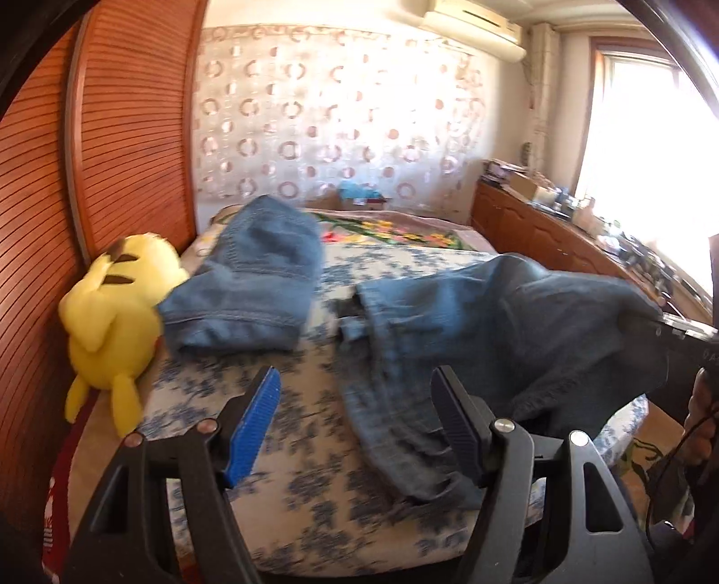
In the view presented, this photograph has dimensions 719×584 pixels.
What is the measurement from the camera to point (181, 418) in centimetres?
18.9

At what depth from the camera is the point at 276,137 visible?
1703 millimetres

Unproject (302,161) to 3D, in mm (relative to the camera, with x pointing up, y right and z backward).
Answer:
(1022, -409, -1846)

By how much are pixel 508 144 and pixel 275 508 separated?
272.2cm

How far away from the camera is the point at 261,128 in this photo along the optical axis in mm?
1640

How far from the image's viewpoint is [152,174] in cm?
69.2

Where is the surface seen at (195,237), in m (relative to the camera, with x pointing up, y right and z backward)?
(0.299, -0.787, -1.153)

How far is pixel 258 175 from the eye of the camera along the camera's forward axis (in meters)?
1.85

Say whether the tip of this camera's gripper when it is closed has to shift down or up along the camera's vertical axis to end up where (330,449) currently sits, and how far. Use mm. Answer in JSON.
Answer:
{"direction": "down", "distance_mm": 85}

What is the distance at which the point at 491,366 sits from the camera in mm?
237

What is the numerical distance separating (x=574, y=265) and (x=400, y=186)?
4.677 ft

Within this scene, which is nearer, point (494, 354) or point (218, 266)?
point (494, 354)

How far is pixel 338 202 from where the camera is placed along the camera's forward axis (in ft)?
6.79

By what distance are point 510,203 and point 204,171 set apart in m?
2.33

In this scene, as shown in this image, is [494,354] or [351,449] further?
[494,354]

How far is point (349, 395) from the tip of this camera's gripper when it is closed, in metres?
0.09

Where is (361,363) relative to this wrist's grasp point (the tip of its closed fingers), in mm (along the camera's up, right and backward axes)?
(-22, 4, -110)

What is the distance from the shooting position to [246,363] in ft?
0.84

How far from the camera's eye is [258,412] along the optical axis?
88mm

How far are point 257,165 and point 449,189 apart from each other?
1.55m

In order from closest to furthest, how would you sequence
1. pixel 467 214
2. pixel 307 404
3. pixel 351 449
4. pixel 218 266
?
pixel 351 449 → pixel 307 404 → pixel 218 266 → pixel 467 214

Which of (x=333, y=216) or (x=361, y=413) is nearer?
(x=361, y=413)

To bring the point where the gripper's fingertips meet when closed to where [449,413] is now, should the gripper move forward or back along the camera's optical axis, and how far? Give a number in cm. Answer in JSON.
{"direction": "back", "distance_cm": 4.1}

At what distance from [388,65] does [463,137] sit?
83.3 centimetres

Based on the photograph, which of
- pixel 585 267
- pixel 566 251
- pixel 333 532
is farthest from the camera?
pixel 566 251

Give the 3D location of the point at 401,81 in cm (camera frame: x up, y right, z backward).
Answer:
(161.2, 33.1, -156.0)

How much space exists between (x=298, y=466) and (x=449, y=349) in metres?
0.17
